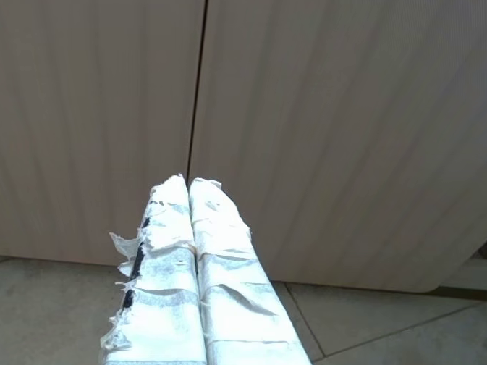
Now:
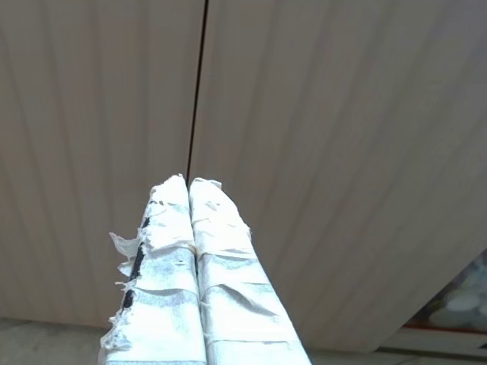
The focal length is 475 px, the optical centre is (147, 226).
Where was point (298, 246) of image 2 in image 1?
[361, 109]
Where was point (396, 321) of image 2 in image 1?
[473, 240]
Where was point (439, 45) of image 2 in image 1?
out of view
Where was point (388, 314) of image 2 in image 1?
[465, 229]
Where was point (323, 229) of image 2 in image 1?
[404, 71]
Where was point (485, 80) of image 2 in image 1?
out of view
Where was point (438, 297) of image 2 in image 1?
out of view
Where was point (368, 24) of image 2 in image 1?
out of view
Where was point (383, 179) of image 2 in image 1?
out of view
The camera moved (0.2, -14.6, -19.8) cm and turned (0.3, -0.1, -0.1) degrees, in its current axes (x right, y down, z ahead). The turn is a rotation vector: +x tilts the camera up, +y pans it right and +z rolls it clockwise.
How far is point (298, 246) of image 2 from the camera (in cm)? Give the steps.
Same point in image 1: (361, 109)
Lens distortion: small
With the camera's turn undone = (361, 109) rotated by (-0.3, 0.1, 0.1) degrees = (362, 112)
Shift in y = 112 − 246 = -134 px
Pixels from centre = 112 − 226 = -114 px
Depth = (focal length × move down − pixels from centre × move ahead) ÷ shift = (475 × (-14.6) − (-114) × (-19.8)) ÷ (-134) = (-6935 − 2257.2) ÷ (-134) = -9192.2 ÷ (-134) = 68.6 cm
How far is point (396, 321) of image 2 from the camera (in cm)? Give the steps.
Same point in image 1: (473, 240)
Lens distortion: small
With the camera's turn undone = (473, 240) rotated by (-0.3, 0.1, 0.1) degrees = (474, 243)
Shift in x = 474 − 396 = 78 px
Pixels from centre = 474 − 147 = 327 px
Depth = (focal length × move right − pixels from centre × move ahead) ÷ shift = (475 × 0.2 − 327 × (-19.8)) ÷ 78 = (95 − (-6474.6)) ÷ 78 = 6569.6 ÷ 78 = 84.2 cm
